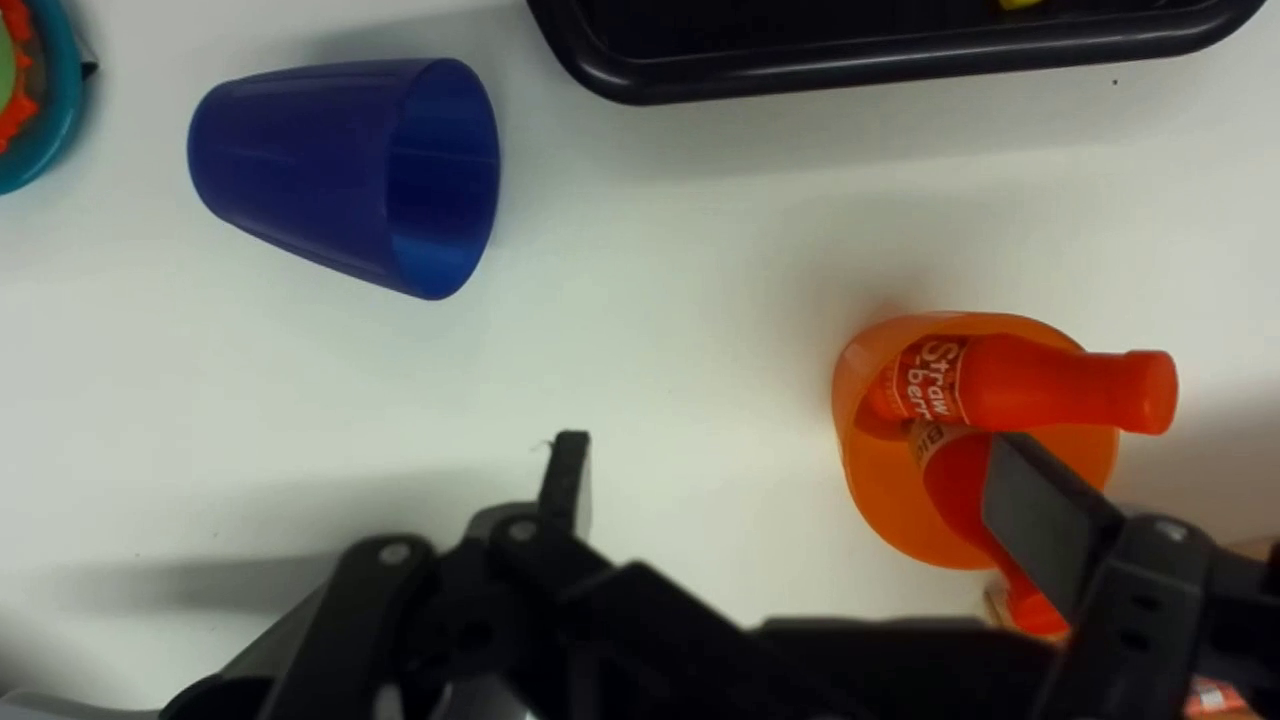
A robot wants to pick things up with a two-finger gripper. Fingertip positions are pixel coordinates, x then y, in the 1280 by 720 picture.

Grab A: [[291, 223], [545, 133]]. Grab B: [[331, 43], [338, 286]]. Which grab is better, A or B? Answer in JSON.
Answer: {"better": "B", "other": "slips"}

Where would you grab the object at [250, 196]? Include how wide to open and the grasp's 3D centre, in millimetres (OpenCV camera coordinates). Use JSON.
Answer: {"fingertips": [[323, 29], [349, 304]], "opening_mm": 87, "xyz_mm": [-99, -61, 238]}

